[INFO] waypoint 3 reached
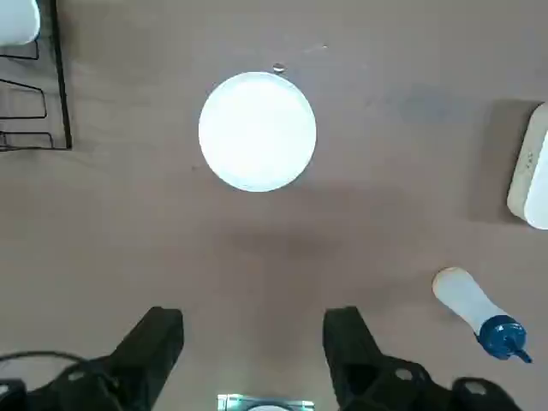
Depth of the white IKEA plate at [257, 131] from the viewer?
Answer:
Around 53.0cm.
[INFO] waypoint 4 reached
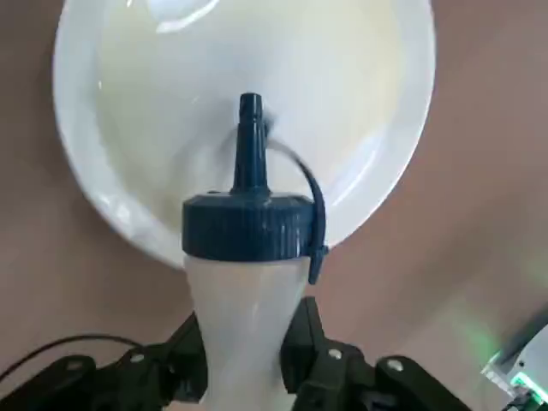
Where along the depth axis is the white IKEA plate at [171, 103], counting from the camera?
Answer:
Around 15.1cm.
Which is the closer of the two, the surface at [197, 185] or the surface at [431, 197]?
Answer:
The surface at [197, 185].
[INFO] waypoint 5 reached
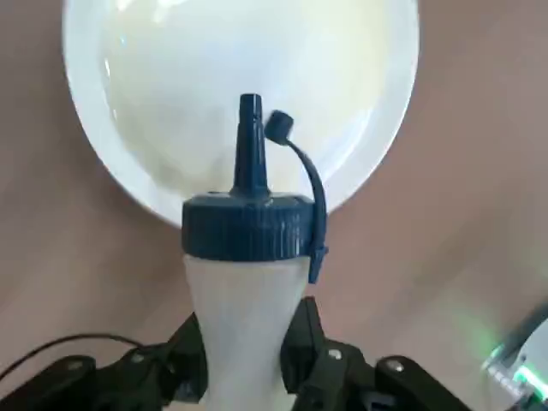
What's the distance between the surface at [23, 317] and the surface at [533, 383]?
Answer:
Around 62.6cm.
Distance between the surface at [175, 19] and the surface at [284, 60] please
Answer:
Around 5.9cm.
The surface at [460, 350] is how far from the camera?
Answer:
Around 44.5cm.
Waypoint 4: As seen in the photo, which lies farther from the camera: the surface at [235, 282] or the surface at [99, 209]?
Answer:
The surface at [99, 209].
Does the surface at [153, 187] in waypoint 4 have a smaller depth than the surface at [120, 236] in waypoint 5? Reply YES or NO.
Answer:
YES.
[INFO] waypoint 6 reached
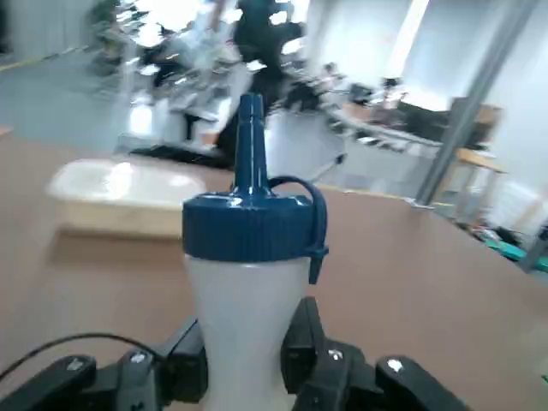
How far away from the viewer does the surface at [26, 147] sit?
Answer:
Around 63.2cm.
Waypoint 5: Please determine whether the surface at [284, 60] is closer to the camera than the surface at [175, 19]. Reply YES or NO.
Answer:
NO.
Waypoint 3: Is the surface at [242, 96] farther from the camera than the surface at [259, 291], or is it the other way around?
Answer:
The surface at [259, 291].
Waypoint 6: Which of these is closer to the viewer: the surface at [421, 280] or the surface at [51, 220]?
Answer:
The surface at [51, 220].
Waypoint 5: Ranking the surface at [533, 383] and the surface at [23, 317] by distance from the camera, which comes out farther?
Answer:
The surface at [533, 383].
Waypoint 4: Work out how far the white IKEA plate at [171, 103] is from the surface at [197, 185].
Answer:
Around 4.3cm.
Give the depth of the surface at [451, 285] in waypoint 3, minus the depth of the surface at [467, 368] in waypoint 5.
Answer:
7.7cm.
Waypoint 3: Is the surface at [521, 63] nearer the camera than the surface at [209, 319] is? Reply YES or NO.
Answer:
YES.
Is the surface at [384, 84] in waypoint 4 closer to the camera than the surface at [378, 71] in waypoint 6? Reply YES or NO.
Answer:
YES.
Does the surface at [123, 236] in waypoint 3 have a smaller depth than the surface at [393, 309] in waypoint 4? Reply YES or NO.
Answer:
NO.
